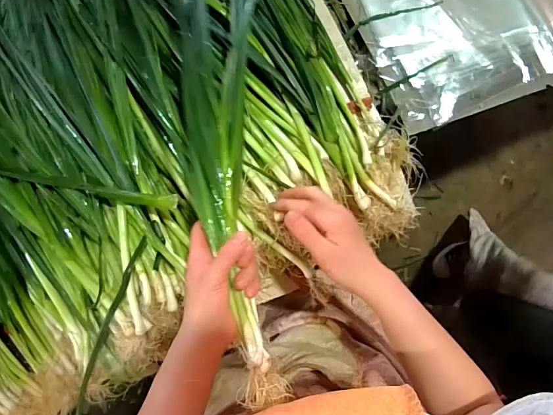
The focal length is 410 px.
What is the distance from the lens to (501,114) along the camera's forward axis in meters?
1.299

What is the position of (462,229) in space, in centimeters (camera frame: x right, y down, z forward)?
(64.6, 6.7, 131.0)

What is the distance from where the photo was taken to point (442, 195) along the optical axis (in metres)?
1.358

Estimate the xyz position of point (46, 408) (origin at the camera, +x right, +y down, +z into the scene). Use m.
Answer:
(-0.375, 0.326, 0.530)

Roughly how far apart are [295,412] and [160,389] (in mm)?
144

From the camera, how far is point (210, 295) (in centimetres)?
36.5

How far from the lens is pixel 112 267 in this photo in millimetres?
487

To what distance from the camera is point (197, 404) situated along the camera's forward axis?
37.0cm

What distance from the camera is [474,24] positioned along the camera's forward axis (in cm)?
56.8

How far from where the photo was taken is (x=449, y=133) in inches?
64.49

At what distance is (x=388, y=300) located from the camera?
397 millimetres

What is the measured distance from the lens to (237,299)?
39.6cm

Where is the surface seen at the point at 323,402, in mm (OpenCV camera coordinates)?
(42, 162, 313)

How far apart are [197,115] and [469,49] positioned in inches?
17.90

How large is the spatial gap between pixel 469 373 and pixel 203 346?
280 mm

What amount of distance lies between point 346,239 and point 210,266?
0.138m
